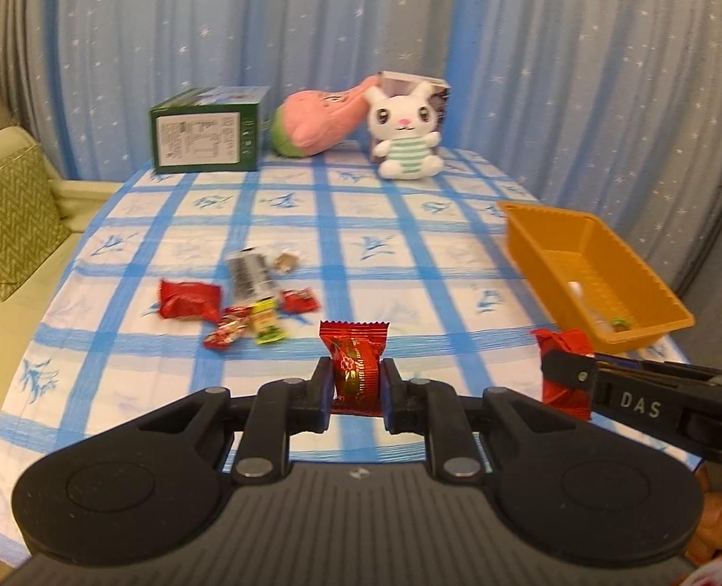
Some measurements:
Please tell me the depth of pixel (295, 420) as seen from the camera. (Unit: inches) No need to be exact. The depth is 4 inches.
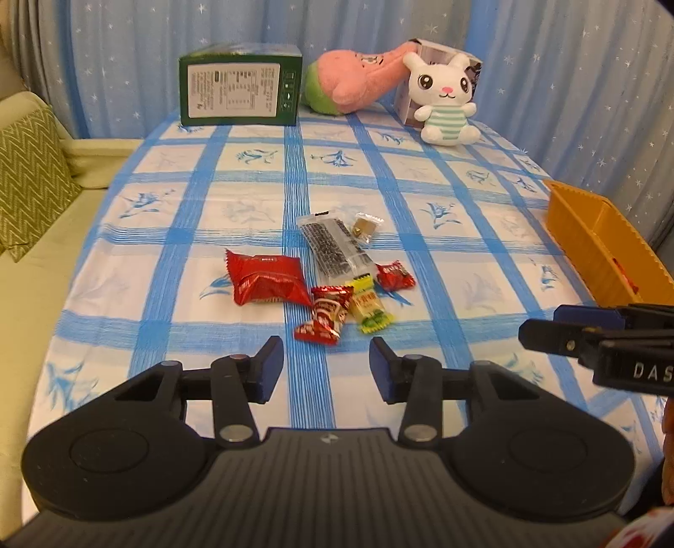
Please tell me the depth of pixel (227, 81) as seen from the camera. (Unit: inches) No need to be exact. The depth is 17 inches.
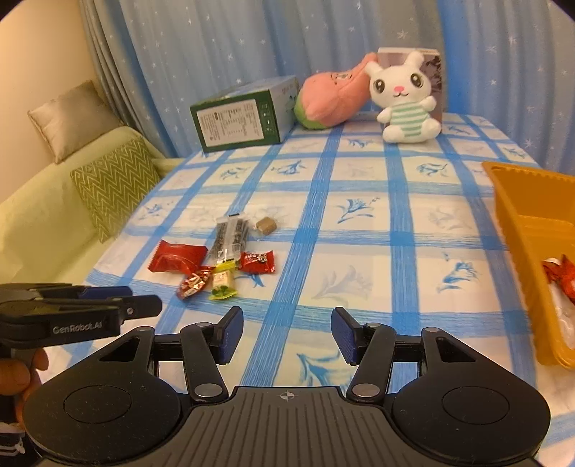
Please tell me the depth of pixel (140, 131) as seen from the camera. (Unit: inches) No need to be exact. The depth is 50 inches.
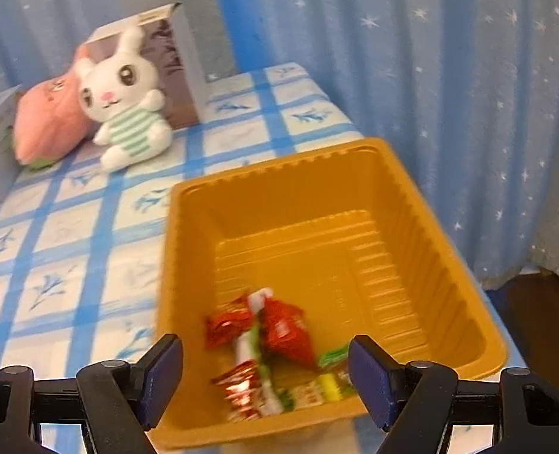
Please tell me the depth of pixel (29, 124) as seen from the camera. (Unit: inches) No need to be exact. The depth is 25 inches.
